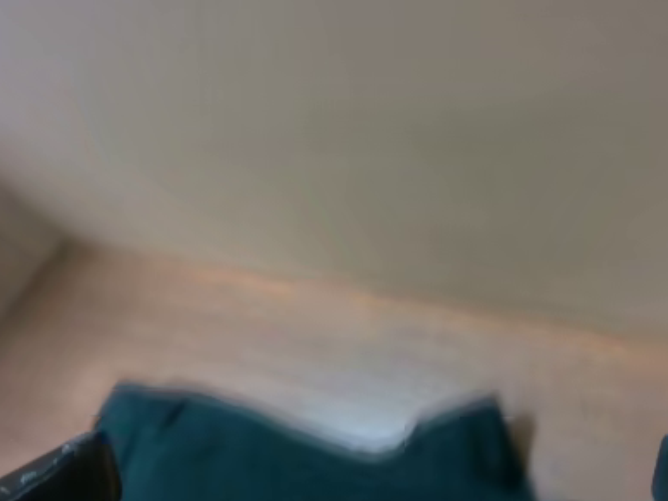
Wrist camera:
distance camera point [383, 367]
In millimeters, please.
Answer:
428 millimeters, roughly.
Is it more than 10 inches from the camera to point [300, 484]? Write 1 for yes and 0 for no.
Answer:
1
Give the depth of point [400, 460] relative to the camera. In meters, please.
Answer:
About 0.367 meters from the camera.
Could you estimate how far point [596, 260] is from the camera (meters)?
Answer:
It's about 0.288 meters away.
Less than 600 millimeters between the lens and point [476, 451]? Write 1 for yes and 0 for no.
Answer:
1
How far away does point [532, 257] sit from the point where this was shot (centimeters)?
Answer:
The camera is 31.6 centimeters from point [532, 257].
